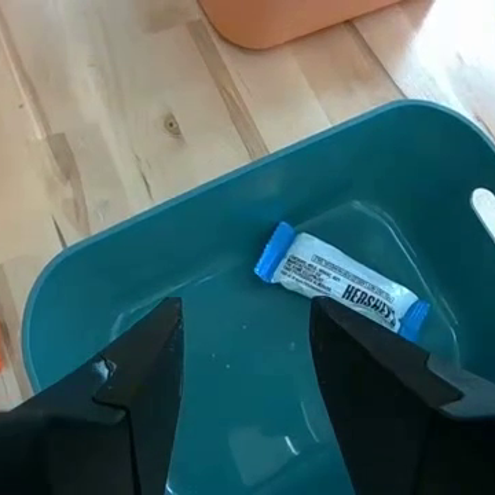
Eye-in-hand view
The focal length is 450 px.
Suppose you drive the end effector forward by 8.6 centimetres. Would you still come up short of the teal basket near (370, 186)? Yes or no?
Yes
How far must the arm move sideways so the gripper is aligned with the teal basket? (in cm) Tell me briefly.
Close to 7.3 centimetres right.
